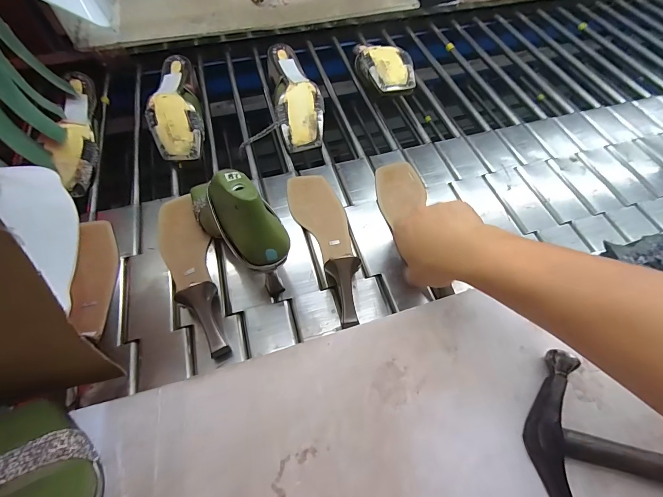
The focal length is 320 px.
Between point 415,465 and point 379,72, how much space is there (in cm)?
58.2

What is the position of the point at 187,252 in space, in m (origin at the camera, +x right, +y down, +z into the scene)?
(-0.206, 0.006, 0.463)

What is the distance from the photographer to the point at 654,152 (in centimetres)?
59.5

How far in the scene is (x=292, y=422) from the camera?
1.019ft

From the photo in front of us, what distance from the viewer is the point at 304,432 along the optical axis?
1.003 feet

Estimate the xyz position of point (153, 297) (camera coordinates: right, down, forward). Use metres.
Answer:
(-0.235, 0.065, 0.427)

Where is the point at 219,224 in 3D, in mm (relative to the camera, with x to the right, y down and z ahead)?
(-131, -28, 381)

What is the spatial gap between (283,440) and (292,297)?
0.570ft

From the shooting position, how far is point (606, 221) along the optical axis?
0.51m

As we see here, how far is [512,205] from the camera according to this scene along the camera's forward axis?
52.2 cm

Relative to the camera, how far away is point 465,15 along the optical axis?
2.790 ft

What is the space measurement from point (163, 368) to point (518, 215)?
1.787ft

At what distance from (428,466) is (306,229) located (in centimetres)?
32.4

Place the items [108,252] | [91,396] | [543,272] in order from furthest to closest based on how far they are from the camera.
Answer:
[108,252]
[91,396]
[543,272]

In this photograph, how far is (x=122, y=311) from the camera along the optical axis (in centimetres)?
41.9

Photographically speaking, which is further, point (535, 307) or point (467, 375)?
point (467, 375)

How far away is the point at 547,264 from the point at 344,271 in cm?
21.2

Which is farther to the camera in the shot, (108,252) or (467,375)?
(108,252)

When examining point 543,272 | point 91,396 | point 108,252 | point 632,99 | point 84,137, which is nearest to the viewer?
point 543,272

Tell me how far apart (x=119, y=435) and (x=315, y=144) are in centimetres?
48.1

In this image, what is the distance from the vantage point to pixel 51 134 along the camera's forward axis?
1.550ft

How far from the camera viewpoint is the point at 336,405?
1.041 feet

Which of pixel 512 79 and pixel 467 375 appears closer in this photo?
pixel 467 375
